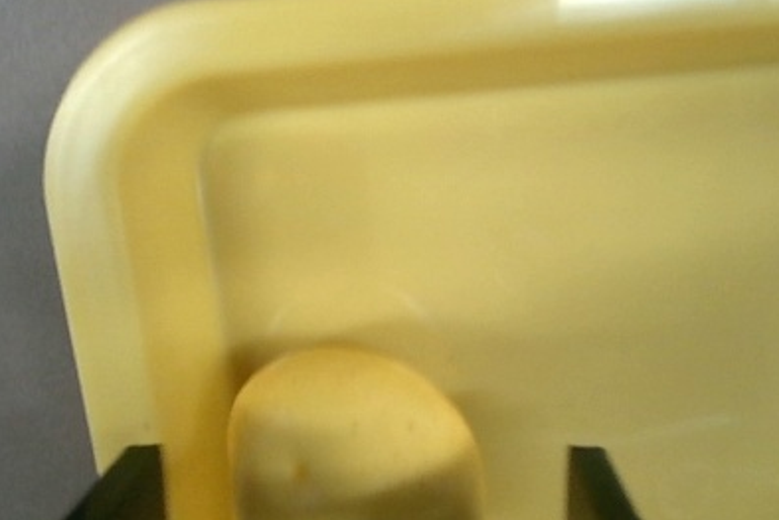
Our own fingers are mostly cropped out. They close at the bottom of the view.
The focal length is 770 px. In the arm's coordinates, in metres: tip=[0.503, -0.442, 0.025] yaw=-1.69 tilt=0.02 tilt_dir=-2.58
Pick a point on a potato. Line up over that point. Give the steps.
Potato: at (352, 507)
Going straight down, the gripper lands at: (367, 501)
Gap right in the image ≈ -0.003 m
Gap up in the image ≈ 0.000 m
Image right, in the arm's axes = (cos(yaw), sin(yaw)) = (cos(-1.69), sin(-1.69)) = (-0.119, -0.993)
Image up, in the arm's axes = (-sin(yaw), cos(yaw)) = (0.993, -0.119)
Move = gap right × image right + gap up × image up = -0.003 × (-0.119, -0.993) + 0.000 × (0.993, -0.119) = (0.000, 0.003) m
Goal = tip + move = (0.503, -0.442) + (0.000, 0.003) = (0.503, -0.439) m
Length of the move = √(0.000² + 0.003²) = 0.003 m
Already lined up (within 0.02 m)? 0.003 < 0.02, so yes
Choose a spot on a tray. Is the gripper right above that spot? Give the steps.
Tray: at (607, 20)
Going straight down, the gripper lands at: (367, 501)
Gap right in the image ≈ 0.053 m
Gap up in the image ≈ 0.102 m
Image right, in the arm's axes = (cos(yaw), sin(yaw)) = (cos(-1.69), sin(-1.69)) = (-0.119, -0.993)
Image up, in the arm's axes = (-sin(yaw), cos(yaw)) = (0.993, -0.119)
Move = gap right × image right + gap up × image up = 0.053 × (-0.119, -0.993) + 0.102 × (0.993, -0.119) = (0.095, -0.065) m
Goal = tip + move = (0.503, -0.442) + (0.095, -0.065) = (0.598, -0.507) m
Length of the move = √(0.095² + (-0.065)²) = 0.115 m
Lined up (within 0.02 m)? 0.115 ≥ 0.02, so no
